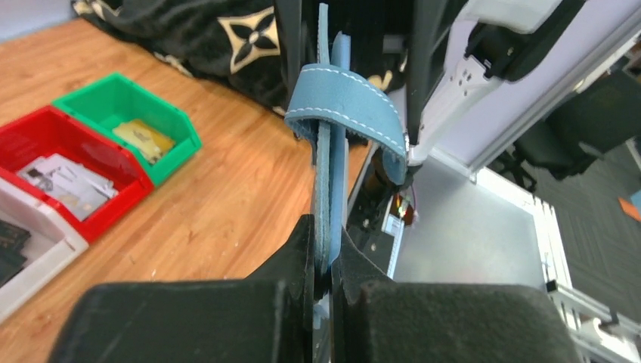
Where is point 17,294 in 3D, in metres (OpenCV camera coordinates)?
(-0.343, 0.121, 0.358)

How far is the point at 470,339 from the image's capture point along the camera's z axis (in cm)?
3.0

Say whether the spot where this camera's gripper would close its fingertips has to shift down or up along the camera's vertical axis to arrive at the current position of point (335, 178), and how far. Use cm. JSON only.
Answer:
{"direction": "up", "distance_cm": 2.1}

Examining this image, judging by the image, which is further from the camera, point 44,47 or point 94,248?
point 44,47

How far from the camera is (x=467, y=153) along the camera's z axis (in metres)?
0.92

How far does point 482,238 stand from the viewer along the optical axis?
773mm

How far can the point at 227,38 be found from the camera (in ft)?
2.13

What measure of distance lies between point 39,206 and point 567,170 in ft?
8.47

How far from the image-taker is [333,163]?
99 mm

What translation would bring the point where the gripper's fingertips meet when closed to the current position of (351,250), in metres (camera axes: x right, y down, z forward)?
(0.009, 0.002, -0.046)

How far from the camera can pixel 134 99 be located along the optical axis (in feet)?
1.85

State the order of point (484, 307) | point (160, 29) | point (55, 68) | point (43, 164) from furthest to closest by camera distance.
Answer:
point (160, 29) → point (55, 68) → point (43, 164) → point (484, 307)

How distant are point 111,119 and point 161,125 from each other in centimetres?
8.9

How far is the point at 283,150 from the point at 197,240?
0.894 ft

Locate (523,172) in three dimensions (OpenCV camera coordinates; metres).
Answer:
(1.518, -0.099, 2.493)

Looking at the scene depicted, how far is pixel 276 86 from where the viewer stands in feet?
2.30

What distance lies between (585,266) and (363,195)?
2491mm

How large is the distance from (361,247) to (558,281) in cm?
50.0

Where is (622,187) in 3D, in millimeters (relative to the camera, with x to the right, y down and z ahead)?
(3208, 25, 3491)

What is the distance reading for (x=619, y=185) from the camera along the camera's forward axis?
137.24 inches

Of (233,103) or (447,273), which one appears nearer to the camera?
(447,273)

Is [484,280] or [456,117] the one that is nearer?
[456,117]

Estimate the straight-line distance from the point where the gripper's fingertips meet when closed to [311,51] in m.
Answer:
0.08

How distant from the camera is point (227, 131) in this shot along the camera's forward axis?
0.67m

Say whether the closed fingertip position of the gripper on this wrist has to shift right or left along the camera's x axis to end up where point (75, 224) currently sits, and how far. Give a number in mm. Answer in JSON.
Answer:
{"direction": "left", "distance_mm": 314}

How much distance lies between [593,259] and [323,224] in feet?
10.28

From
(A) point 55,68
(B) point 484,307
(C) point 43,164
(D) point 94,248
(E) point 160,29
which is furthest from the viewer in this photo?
(E) point 160,29
